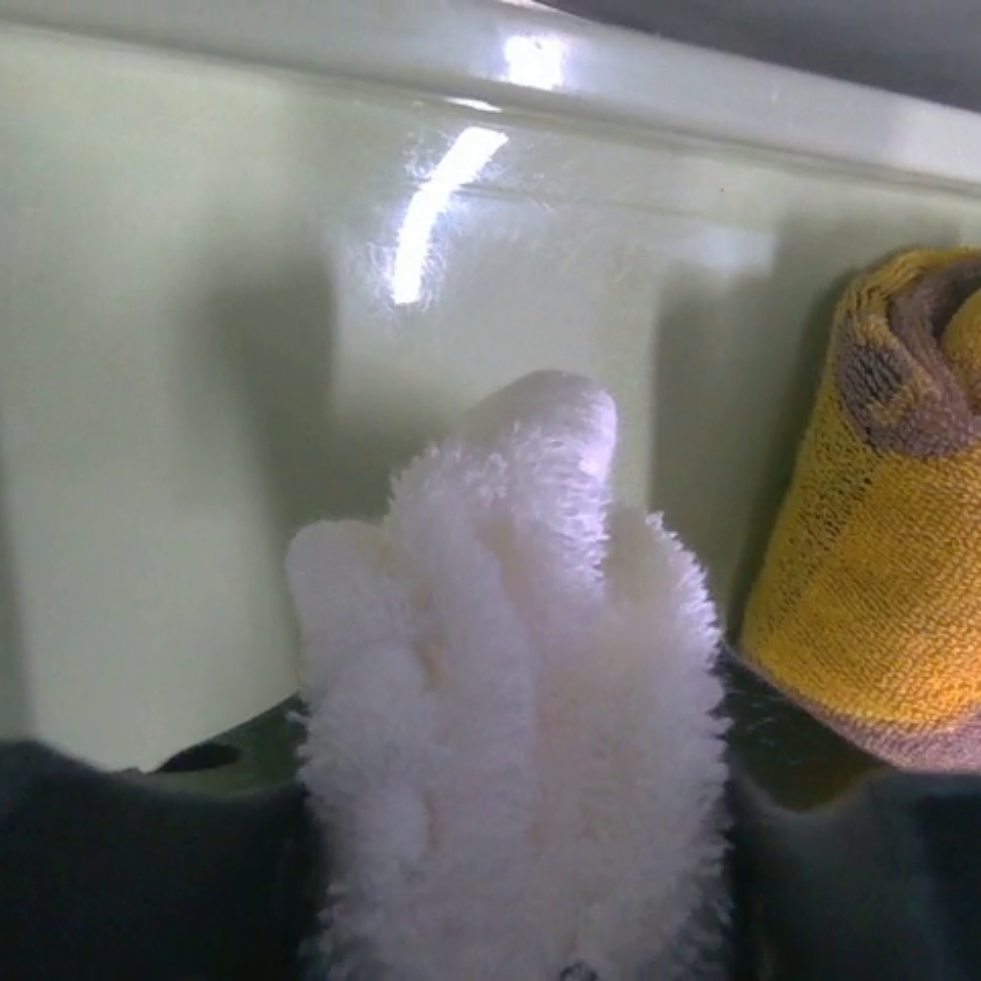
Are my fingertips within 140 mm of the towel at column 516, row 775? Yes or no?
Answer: Yes.
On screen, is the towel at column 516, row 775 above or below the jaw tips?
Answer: Below.
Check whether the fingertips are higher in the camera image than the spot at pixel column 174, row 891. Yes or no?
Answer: Yes.
